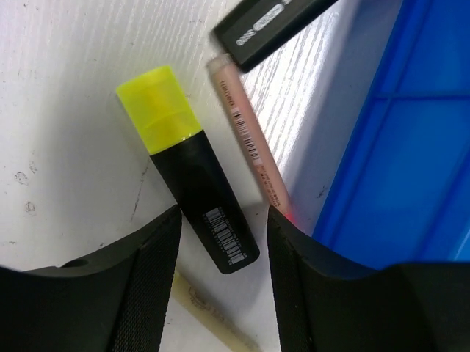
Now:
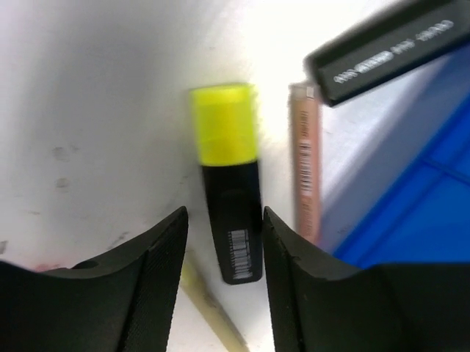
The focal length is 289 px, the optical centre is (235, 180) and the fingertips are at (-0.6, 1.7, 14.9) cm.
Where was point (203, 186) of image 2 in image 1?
[160, 176]
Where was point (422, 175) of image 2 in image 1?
[375, 113]
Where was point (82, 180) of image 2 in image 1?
[48, 199]
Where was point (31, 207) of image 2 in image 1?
[7, 237]
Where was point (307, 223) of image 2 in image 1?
[272, 193]
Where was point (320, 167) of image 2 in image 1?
[262, 132]
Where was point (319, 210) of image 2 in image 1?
[281, 177]
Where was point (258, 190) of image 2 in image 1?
[215, 161]
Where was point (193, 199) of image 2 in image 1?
[161, 195]
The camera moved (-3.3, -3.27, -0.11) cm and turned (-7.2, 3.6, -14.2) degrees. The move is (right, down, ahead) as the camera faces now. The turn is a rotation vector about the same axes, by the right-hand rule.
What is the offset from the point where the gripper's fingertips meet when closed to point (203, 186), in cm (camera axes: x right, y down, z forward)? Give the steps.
In image 1: (160, 176)
Lens distortion: small
Without the rotation = (160, 176) rotated by (7.2, -3.6, 14.2) degrees = (147, 118)
Parallax in y = 118 - 186 = -68 px
Pixels from centre = 118 - 180 = -62 px
Depth = (focal length * move down - pixels from centre * move ahead) / parallax = (289 * (-3.27) - (-62) * (-0.11)) / (-68) = (-945.03 - 6.82) / (-68) = -951.85 / (-68) = 14.0 cm
Right of the camera = (x - centre x) * depth / focal length = (203 - 235) * 14.0 / 289 = -1.6 cm
Down from the camera = (y - centre y) * depth / focal length = (186 - 180) * 14.0 / 289 = 0.3 cm
From the fingertips = (right, down, depth) - fingertips = (-1.6, 0.3, 14.0) - (-0.6, 1.7, 14.9) = (-1.0, -1.4, -0.9) cm
Between the fingers? maybe
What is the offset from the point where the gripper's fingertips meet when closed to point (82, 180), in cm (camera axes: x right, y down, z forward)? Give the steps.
In image 1: (48, 199)
Lens distortion: small
Without the rotation = (48, 199) rotated by (7.2, -3.6, 14.2) degrees = (25, 112)
Parallax in y = 112 - 180 = -68 px
Pixels from centre = 112 - 180 = -68 px
Depth = (focal length * move down - pixels from centre * move ahead) / parallax = (289 * (-3.27) - (-68) * (-0.11)) / (-68) = (-945.03 - 7.48) / (-68) = -952.51 / (-68) = 14.0 cm
Right of the camera = (x - centre x) * depth / focal length = (82 - 235) * 14.0 / 289 = -7.4 cm
Down from the camera = (y - centre y) * depth / focal length = (180 - 180) * 14.0 / 289 = 0.0 cm
From the fingertips = (right, down, depth) - fingertips = (-7.4, 0.0, 14.0) - (-0.6, 1.7, 14.9) = (-6.8, -1.7, -0.9) cm
Between the fingers? no
